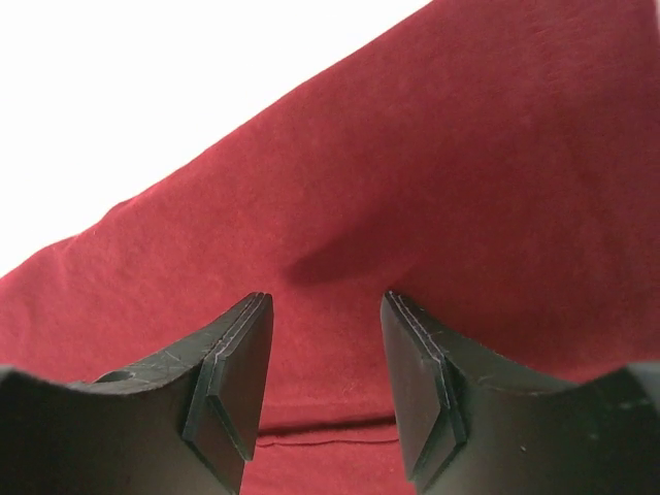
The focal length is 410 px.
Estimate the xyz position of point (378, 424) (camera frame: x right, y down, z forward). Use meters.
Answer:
(0.022, 0.078, 0.177)

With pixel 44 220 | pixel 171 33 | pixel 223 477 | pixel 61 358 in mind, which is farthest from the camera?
pixel 61 358

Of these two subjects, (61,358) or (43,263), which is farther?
(61,358)

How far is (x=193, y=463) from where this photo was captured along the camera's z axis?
6.8 cm

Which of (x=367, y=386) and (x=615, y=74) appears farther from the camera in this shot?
(x=367, y=386)

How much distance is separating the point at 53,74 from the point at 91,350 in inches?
5.85

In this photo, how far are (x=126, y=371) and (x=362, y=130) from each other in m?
0.089

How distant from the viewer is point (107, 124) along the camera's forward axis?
0.547 ft

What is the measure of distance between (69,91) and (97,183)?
1.57 inches

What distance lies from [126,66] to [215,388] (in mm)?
130

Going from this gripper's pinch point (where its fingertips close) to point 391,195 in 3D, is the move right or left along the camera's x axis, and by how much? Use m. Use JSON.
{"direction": "right", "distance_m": 0.023}

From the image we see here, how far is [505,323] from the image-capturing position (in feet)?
0.439

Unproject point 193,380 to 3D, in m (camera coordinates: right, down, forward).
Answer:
(-0.024, 0.024, 0.071)

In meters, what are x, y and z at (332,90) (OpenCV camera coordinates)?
(0.001, -0.046, 0.121)

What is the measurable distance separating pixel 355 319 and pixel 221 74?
10.0 centimetres

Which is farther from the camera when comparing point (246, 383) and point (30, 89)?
point (30, 89)

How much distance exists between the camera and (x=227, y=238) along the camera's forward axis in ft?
0.524

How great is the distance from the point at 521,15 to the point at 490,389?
8.7 cm

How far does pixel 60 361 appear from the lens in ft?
0.822

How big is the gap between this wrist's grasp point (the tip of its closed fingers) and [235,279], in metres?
0.041

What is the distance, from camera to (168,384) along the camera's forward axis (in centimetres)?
6.4

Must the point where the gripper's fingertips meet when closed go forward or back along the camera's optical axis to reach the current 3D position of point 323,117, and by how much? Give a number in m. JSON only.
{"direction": "back", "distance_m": 0.024}

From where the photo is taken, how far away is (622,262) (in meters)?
0.111

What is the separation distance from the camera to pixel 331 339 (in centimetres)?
16.7

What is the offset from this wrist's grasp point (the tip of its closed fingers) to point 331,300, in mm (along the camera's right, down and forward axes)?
(4, 2, 9)

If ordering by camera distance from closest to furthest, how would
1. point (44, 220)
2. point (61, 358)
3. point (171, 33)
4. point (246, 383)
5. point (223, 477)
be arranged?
point (223, 477), point (246, 383), point (171, 33), point (44, 220), point (61, 358)

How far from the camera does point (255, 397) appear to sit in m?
0.122
